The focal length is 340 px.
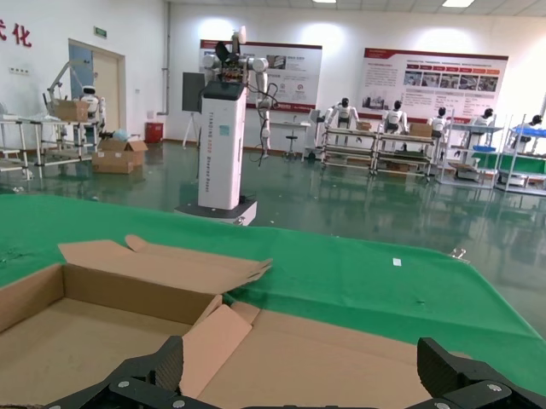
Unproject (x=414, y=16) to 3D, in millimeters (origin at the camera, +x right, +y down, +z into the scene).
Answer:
(2526, -3448, 5995)

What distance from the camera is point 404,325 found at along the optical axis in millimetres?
492

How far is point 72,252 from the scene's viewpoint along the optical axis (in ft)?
1.732

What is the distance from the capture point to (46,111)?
4.910 meters

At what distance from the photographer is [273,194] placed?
4242 millimetres

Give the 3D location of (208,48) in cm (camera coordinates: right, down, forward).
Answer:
(-133.0, -318.5, 667.5)

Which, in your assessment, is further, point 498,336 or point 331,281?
point 331,281

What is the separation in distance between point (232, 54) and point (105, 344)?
8.173 ft

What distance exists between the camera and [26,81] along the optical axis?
4636 mm

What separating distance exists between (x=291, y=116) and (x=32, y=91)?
4266 mm

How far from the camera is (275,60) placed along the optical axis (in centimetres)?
645.3

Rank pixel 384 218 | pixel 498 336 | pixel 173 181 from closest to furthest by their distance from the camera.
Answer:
1. pixel 498 336
2. pixel 384 218
3. pixel 173 181

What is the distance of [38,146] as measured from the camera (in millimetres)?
4360

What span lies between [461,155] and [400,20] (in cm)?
270.2

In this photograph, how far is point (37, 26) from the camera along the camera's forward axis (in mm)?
4640

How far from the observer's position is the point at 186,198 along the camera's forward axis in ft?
12.756

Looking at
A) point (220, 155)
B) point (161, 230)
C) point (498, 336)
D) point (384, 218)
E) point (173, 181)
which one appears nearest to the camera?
point (498, 336)

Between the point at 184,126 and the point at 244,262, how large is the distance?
6.961 meters

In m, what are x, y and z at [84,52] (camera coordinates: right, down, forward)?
(-3.097, -2.518, 5.391)

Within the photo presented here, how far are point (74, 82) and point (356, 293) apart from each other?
6.114m

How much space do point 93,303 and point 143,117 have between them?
700.6 centimetres

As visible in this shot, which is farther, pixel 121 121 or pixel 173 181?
pixel 121 121

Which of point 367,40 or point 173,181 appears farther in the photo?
point 367,40
